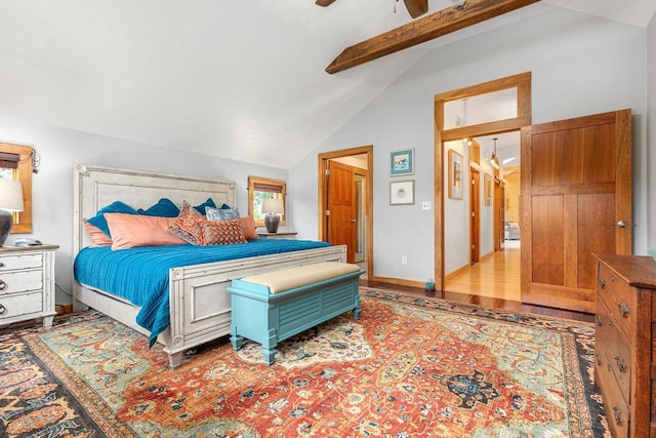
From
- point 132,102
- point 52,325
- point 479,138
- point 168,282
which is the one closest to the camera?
point 168,282

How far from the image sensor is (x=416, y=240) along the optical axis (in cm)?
412

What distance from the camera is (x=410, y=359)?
197 centimetres

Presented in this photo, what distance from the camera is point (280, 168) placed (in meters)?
5.32

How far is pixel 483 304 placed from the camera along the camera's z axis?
3236mm

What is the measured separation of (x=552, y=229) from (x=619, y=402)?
2.49 meters

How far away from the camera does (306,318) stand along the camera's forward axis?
7.28 ft

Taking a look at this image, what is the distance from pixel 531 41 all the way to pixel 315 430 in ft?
13.9

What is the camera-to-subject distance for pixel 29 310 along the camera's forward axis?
246 centimetres

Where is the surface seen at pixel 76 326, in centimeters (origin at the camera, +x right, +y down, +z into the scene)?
(-219, 94, 261)

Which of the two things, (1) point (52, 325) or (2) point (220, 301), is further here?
(1) point (52, 325)

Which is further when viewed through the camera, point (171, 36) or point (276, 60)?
point (276, 60)

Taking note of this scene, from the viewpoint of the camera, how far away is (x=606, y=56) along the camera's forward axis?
9.76 feet

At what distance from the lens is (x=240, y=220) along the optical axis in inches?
144

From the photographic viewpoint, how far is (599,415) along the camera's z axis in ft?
4.58

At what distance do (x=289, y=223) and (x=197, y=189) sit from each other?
1.84m

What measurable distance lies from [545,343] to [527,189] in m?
1.74

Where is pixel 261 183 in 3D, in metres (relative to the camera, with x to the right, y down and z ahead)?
(-1.10, -0.60, 5.00)

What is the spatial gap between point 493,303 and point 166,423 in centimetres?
318

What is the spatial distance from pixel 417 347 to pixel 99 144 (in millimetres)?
3794

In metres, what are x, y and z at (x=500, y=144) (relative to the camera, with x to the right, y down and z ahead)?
(4.51, -1.95, 7.85)

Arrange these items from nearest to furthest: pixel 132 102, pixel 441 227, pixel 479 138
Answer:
pixel 132 102 < pixel 441 227 < pixel 479 138

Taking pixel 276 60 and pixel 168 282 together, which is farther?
pixel 276 60
